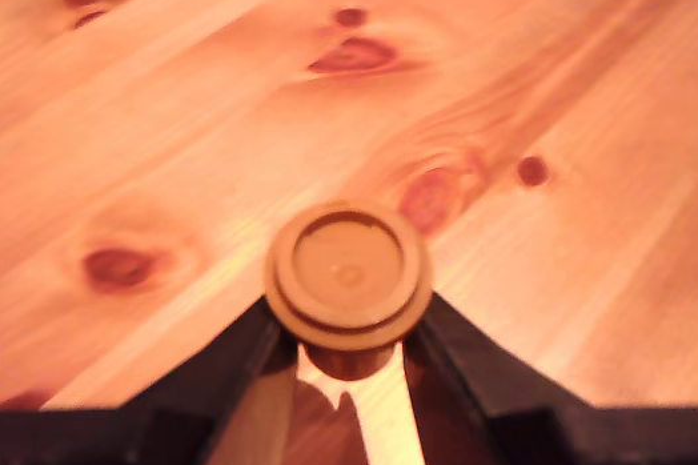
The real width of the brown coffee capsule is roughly three centimetres.
